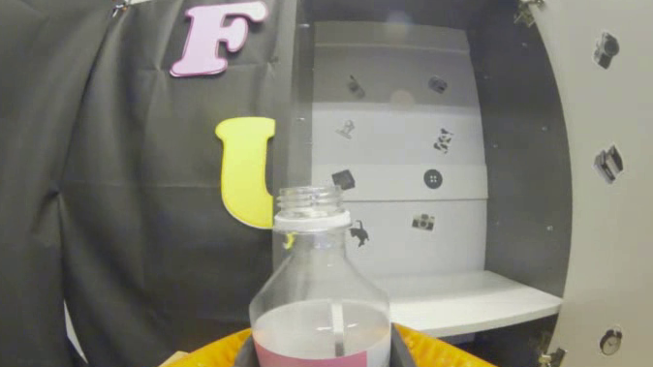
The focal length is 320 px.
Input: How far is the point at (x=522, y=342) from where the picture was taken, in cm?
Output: 38.1 centimeters
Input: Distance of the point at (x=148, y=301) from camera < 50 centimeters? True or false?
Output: false
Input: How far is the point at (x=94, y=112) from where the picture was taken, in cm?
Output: 75.3 centimeters
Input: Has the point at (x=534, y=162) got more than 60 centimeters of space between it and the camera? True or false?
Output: false
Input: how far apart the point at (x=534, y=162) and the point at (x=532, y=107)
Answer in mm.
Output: 106 millimeters
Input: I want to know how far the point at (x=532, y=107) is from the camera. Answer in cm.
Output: 42.1 centimeters
